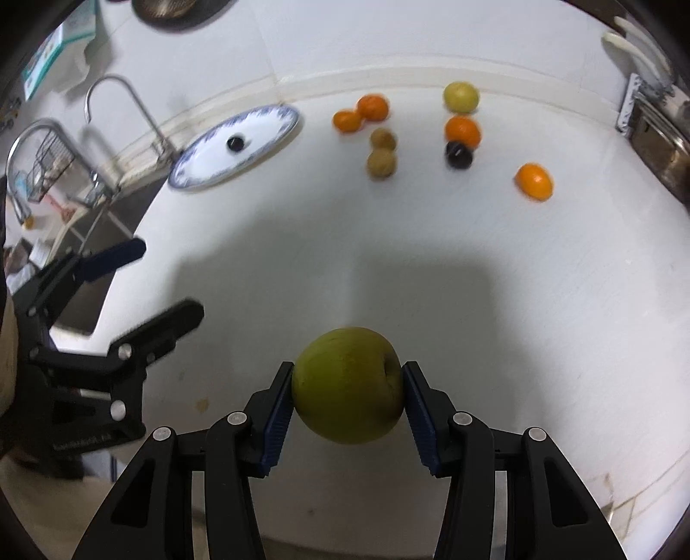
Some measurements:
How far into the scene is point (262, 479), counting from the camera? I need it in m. Somewhere near 0.133 metres.
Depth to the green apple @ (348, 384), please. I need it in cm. Estimated at 8.9 centimetres.
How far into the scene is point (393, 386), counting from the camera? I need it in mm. Maybe 97 millimetres.
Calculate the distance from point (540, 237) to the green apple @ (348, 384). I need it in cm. Roughly 19.7 centimetres.
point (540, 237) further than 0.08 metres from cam yes
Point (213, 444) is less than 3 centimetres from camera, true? no
